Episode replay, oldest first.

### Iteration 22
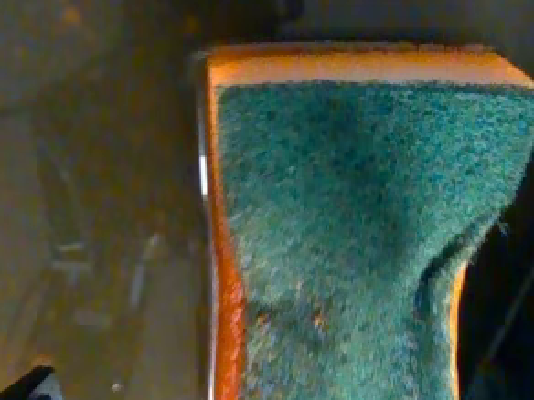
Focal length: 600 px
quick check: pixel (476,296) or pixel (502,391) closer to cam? pixel (502,391)
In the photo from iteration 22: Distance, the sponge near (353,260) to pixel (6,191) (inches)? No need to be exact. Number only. 3

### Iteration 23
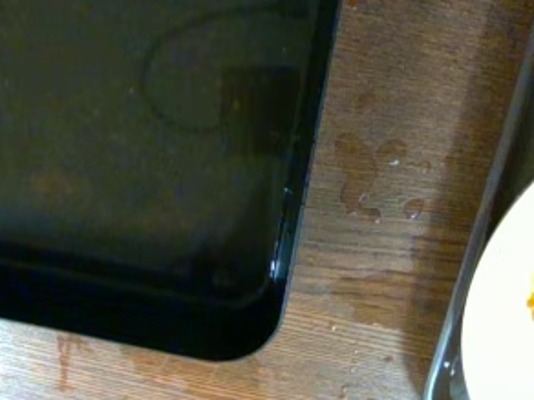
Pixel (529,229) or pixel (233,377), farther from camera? pixel (233,377)

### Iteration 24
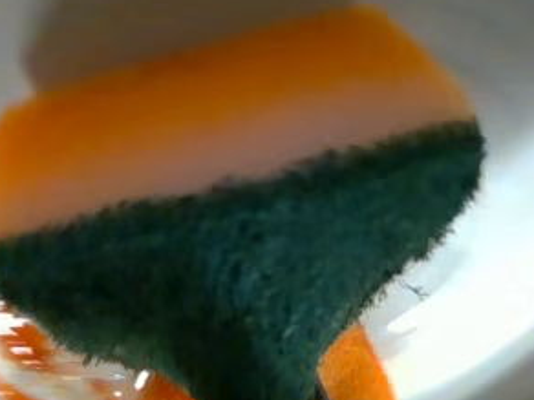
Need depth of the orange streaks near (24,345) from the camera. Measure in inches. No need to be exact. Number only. 4
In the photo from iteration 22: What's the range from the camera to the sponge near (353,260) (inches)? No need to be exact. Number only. 4
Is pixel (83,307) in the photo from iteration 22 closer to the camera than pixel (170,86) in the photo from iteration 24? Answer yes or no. No.

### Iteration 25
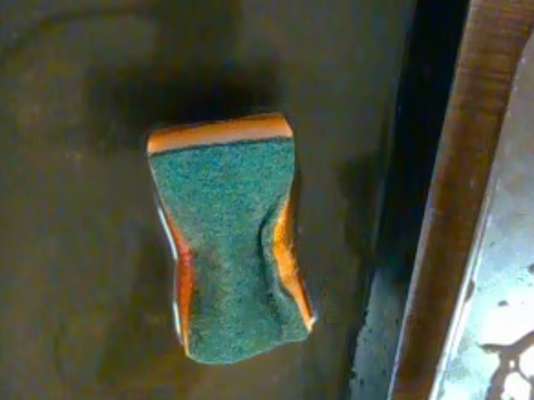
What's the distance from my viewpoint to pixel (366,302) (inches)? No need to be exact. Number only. 11
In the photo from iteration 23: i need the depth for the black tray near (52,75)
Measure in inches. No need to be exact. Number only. 9
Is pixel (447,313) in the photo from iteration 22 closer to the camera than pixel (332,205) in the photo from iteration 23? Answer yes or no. Yes.

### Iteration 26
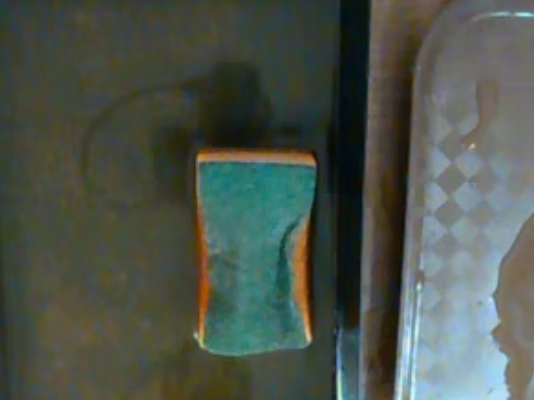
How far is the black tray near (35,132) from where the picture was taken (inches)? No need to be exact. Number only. 11

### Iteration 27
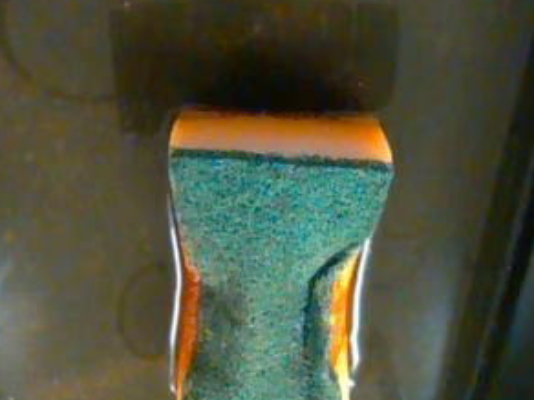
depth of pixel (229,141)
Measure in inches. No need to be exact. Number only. 6
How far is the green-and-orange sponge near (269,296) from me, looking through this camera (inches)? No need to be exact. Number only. 6
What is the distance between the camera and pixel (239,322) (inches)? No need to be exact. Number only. 6
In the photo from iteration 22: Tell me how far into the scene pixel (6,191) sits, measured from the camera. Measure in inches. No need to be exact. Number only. 5
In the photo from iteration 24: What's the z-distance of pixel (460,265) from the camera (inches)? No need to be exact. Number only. 5
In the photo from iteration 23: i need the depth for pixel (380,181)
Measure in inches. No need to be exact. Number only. 9
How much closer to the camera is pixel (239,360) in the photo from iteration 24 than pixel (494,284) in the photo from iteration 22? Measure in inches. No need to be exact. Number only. 3
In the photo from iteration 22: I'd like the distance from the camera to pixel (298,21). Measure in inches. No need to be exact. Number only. 5
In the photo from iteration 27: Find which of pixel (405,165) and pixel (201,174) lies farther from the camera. pixel (405,165)
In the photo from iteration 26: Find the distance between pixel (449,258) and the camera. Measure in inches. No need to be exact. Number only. 12
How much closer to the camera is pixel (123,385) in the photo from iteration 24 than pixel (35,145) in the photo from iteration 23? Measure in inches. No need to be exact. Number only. 5
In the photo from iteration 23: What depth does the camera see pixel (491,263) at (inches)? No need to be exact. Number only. 9
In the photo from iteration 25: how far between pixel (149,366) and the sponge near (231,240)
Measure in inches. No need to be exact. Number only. 3
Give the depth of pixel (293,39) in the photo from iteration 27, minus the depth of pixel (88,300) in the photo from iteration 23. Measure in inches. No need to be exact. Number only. -3
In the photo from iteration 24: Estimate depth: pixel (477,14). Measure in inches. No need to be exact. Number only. 3
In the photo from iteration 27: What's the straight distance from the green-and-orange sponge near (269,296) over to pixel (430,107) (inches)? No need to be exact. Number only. 3
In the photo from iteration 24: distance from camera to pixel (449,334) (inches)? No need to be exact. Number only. 5
